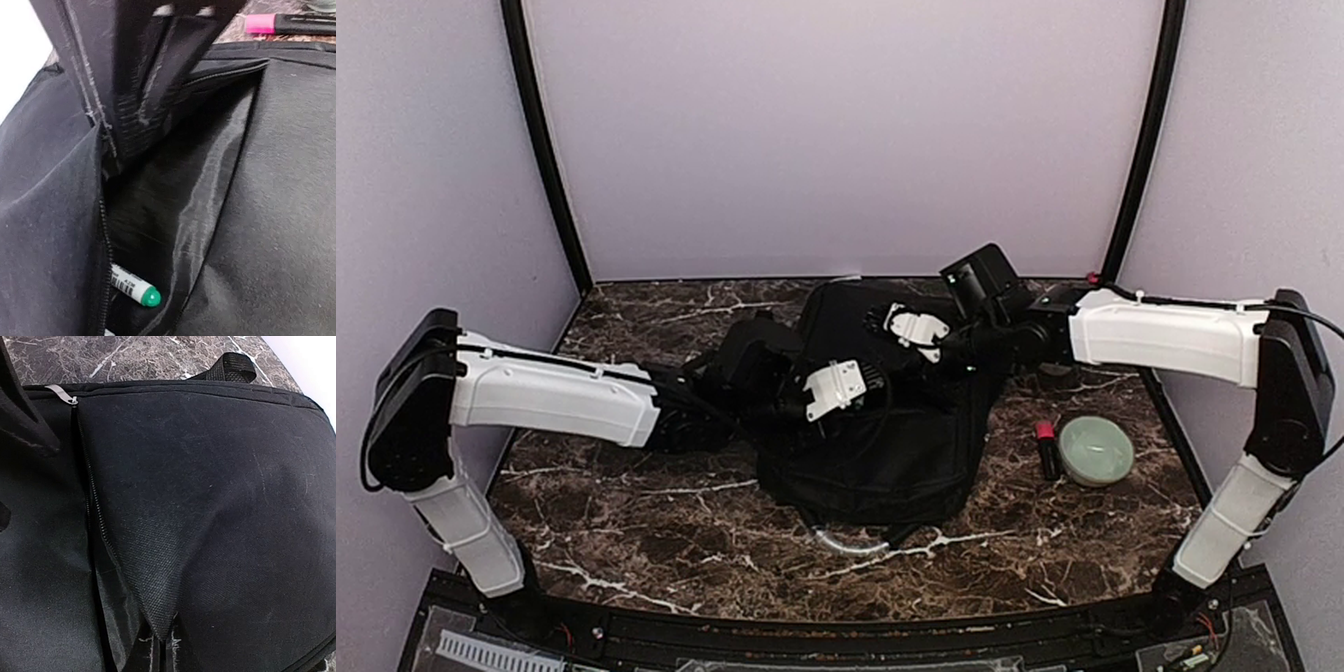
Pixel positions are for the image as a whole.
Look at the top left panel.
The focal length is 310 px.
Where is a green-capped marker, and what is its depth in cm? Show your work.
Pixel: (135, 287)
Edges: (128, 296), (139, 277)
Span in pixels = sqrt((139 - 128)^2 + (296 - 277)^2) = 22 px
Actual span ≈ 1.2 cm
Distance = focal length * actual span / span in pixels = 310 * 1.2 / 22 = 16.9 cm
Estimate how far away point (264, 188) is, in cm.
14.0
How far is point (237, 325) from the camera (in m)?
0.134
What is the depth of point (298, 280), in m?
0.121
